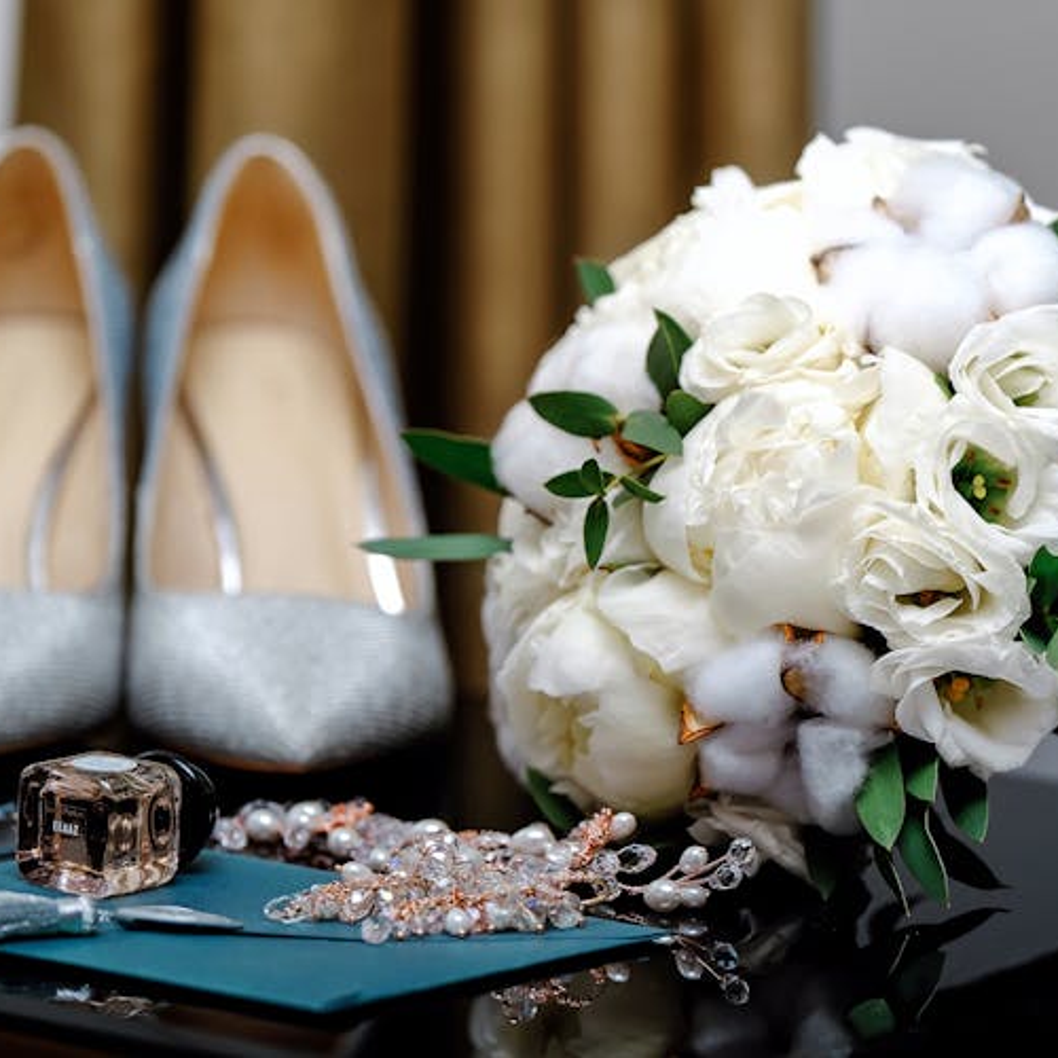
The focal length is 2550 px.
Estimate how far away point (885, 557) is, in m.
0.478
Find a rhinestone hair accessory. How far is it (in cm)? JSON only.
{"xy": [472, 872], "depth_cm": 48.1}
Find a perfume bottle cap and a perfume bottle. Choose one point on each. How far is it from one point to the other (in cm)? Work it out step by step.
Perfume bottle cap: pixel (191, 803), depth ≈ 49.3 cm
Perfume bottle: pixel (111, 822), depth ≈ 47.0 cm
Gap in the image plane ≈ 1.1 cm
Depth gap = 49.3 − 47.0 = 2.3 cm
Distance = √(gap in the image plane² + depth gap²) = √(1.1² + 2.3²) = 2.5 cm
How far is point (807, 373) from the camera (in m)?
0.502
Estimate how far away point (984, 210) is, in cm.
52.8
